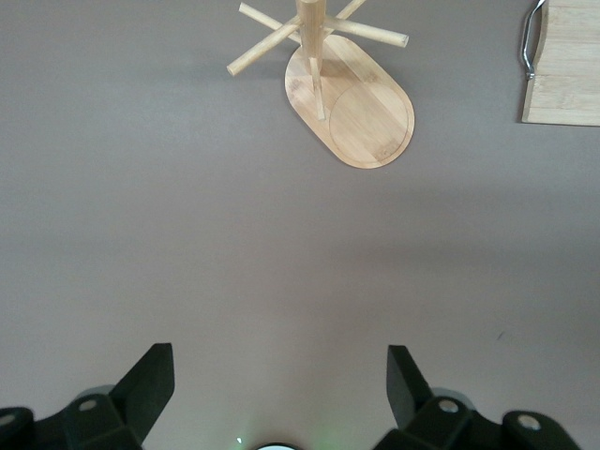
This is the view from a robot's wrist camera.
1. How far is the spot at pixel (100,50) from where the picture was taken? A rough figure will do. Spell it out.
Twenty-two inches
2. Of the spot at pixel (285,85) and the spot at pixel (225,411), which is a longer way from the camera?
The spot at pixel (225,411)
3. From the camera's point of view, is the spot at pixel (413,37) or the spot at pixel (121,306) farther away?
The spot at pixel (121,306)
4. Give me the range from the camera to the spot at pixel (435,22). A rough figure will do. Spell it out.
Twenty-one inches
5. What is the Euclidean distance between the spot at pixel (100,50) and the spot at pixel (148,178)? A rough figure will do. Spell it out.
Eight inches
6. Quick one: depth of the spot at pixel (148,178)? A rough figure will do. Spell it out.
Twenty-three inches
